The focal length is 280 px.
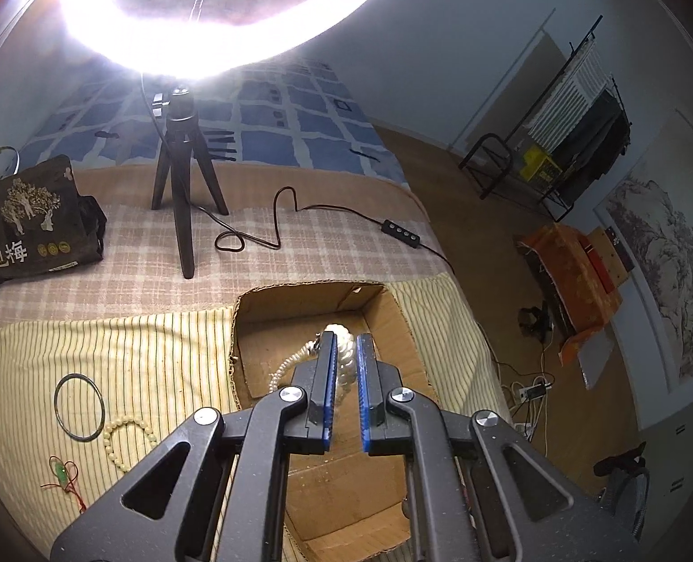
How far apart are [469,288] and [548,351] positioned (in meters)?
0.571

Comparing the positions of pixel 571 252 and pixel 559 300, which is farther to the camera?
pixel 559 300

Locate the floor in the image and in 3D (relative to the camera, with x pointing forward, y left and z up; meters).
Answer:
[501, 239], at (1.421, -0.908, 0.235)

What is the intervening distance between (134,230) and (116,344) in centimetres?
15.4

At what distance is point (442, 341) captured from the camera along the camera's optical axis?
0.369m

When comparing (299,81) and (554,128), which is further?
(554,128)

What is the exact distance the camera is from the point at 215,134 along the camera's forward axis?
45.7cm

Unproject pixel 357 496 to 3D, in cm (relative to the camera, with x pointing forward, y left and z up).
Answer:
(21.7, -1.1, -22.0)

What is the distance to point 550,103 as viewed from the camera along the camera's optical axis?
1084 millimetres

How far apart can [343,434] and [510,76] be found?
7.323 feet

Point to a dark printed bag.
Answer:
(36, 221)

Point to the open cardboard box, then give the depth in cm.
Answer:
(401, 320), 29.0 cm

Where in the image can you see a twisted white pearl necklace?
(342, 360)

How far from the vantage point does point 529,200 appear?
213.9cm

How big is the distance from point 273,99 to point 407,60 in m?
1.108

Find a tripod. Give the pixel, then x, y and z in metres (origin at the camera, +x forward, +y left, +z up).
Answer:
(184, 177), at (0.222, 0.159, 0.100)

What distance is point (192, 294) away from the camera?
276 millimetres

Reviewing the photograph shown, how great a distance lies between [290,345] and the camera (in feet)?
0.925

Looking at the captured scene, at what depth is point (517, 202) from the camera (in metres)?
1.938

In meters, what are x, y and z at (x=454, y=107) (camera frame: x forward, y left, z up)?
(1.540, -0.760, 1.200)

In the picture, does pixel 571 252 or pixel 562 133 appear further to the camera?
pixel 562 133

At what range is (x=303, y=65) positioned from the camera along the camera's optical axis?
36.36 inches
